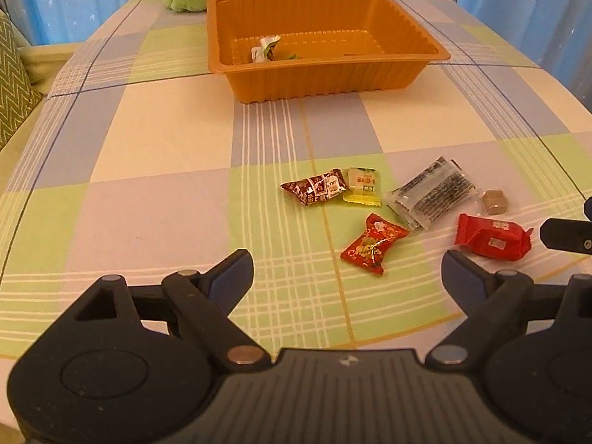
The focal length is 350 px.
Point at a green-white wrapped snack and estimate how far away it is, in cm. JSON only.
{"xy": [264, 49], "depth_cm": 39.9}
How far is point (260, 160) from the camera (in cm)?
31.5
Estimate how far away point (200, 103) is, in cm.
36.3
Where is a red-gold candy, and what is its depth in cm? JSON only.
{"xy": [373, 243], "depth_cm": 24.7}
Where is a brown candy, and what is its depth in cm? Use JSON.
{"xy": [494, 201], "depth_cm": 29.9}
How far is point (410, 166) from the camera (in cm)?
33.4
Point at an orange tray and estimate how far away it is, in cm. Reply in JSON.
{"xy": [310, 82], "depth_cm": 37.0}
